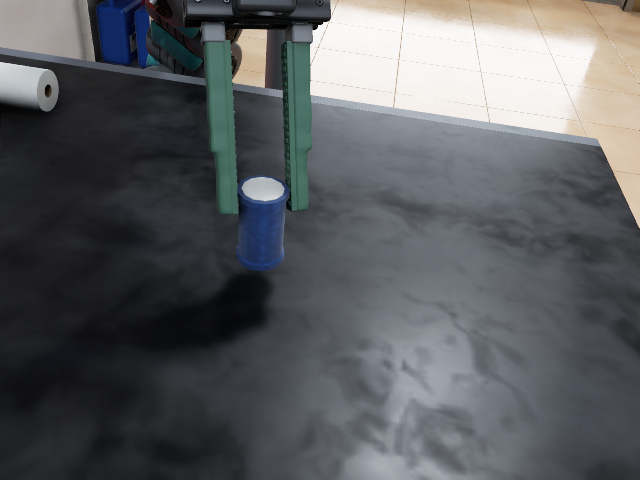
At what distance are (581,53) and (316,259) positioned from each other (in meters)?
3.50

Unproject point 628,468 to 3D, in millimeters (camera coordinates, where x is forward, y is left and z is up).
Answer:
(317, -162, -120)

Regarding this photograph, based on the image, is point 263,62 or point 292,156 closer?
point 292,156

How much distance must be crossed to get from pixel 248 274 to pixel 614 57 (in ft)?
11.86

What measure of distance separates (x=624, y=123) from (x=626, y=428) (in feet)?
8.98

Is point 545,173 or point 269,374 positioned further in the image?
point 545,173

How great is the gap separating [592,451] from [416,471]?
100mm

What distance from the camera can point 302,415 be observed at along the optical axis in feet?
1.06

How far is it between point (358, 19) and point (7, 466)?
3.52m

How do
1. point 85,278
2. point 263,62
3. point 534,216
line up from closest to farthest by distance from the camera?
point 85,278 < point 534,216 < point 263,62

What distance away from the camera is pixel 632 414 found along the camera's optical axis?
13.59 inches

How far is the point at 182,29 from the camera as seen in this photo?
0.76m

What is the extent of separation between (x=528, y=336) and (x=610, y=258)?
4.95 inches

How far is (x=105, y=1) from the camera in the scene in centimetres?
229.9

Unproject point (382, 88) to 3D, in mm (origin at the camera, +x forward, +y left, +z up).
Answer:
(2760, -287, 695)

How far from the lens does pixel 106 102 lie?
58.2 cm

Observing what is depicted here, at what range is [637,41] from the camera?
12.075 feet

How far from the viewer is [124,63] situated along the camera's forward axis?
7.800ft

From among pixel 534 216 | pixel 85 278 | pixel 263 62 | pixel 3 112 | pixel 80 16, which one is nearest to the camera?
pixel 85 278

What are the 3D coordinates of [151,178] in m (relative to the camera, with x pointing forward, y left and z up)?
(0.487, 0.136, 0.050)

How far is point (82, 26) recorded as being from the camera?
7.301 ft

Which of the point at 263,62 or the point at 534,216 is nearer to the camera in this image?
the point at 534,216

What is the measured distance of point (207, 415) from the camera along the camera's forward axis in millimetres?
318
